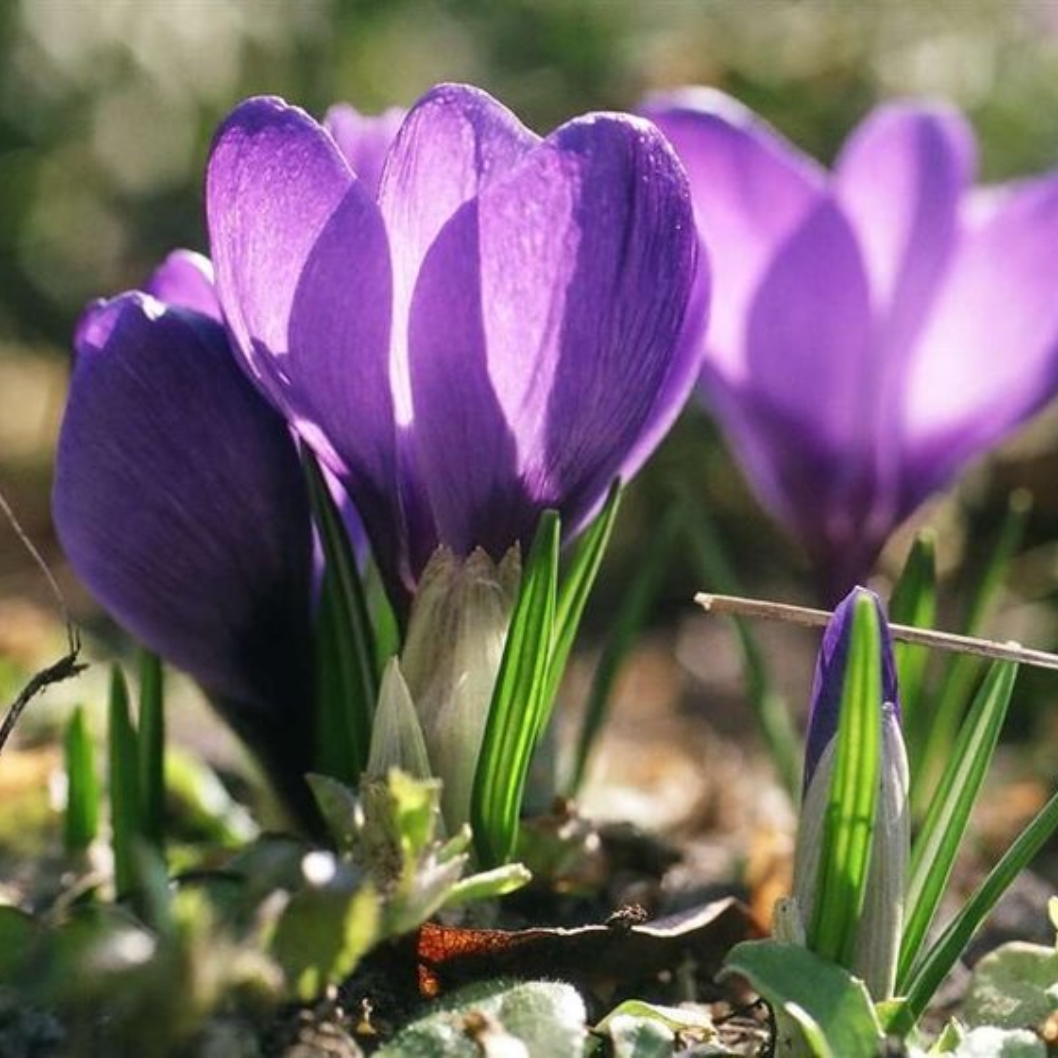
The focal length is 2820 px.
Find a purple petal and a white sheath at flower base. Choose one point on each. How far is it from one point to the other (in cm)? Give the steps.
Purple petal: pixel (189, 516), depth ~ 23.7 cm
White sheath at flower base: pixel (881, 870), depth ~ 22.1 cm
Offset in the image plane ~ 6.3 cm
Depth offset = 23.7 - 22.1 = 1.6 cm
Distance = sqrt(offset in the image plane**2 + depth offset**2) = sqrt(6.3**2 + 1.6**2) = 6.5 cm
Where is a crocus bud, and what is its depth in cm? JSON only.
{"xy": [883, 803], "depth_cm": 22.1}
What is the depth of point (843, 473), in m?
0.296
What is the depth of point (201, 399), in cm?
23.3
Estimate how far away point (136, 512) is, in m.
0.235
